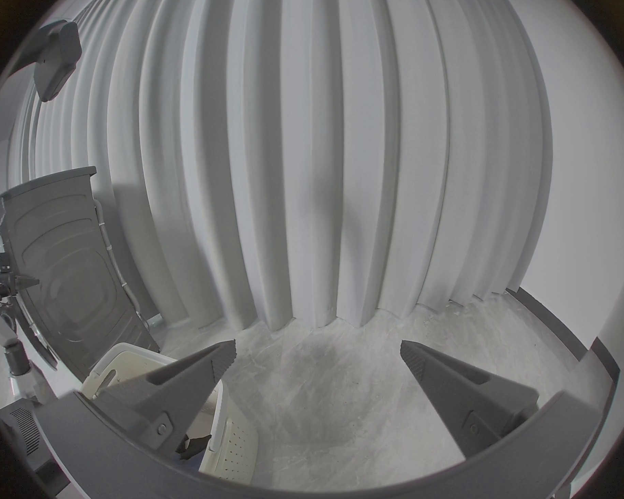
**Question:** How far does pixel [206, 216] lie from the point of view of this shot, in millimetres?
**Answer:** 551 mm

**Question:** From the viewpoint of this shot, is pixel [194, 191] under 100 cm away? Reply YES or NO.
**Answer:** YES

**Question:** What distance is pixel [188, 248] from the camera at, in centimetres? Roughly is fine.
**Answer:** 66 cm

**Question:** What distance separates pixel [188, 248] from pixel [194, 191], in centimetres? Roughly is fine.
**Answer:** 25 cm

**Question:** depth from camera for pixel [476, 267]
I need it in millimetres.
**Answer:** 712 mm

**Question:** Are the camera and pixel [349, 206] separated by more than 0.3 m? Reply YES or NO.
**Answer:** YES

